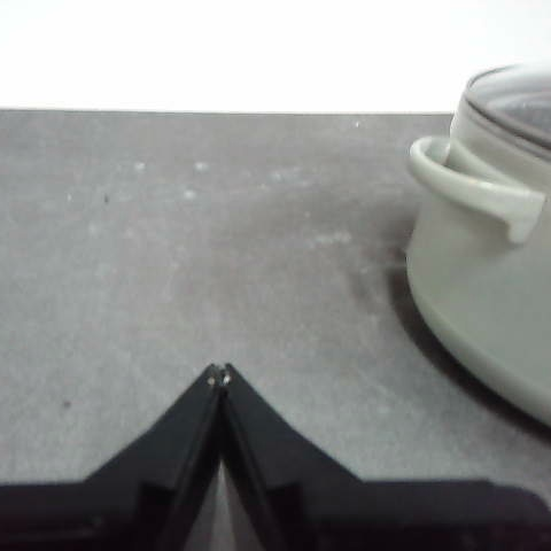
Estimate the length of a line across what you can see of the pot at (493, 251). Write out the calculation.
Physical span ≈ 18.6 cm
Opposite edges: (493, 71), (493, 388)
Span in pixels = 388 − 71 = 317 px
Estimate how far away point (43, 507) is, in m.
0.05
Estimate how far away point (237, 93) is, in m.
0.71
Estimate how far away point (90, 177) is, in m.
0.52
